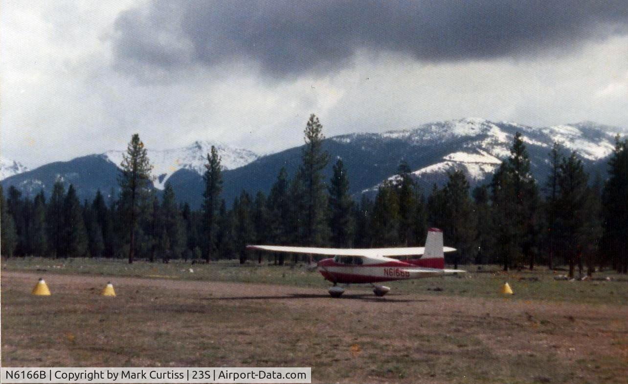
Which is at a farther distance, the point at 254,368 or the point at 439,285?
the point at 439,285

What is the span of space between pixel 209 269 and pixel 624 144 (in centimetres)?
4564

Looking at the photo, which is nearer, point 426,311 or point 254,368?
point 254,368

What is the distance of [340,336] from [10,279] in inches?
1072

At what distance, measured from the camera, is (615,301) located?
33.0m

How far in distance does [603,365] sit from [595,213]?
56267 millimetres

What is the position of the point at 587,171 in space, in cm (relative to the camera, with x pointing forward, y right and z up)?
(7650, 3111, 237)

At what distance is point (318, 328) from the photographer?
65.8 feet

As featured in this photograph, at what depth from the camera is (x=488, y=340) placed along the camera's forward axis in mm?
18359

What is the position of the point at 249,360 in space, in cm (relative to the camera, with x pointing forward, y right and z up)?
(1418, -136, -357)

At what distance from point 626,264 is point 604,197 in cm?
781

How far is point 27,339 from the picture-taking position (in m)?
15.9

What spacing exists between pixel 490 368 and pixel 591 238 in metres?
52.8

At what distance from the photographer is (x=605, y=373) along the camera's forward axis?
14.1 meters

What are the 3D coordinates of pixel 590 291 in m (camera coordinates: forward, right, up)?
(39.22, 16.15, -5.84)

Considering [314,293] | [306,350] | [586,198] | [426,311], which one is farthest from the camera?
[586,198]

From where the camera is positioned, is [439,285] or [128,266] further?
[128,266]

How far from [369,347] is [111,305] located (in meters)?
12.0

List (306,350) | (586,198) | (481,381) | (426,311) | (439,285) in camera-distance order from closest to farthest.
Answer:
(481,381)
(306,350)
(426,311)
(439,285)
(586,198)

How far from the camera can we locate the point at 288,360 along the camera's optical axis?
14.4 metres

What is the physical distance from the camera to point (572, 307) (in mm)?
29344

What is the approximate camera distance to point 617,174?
72062mm

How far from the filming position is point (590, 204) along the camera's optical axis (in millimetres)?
63250
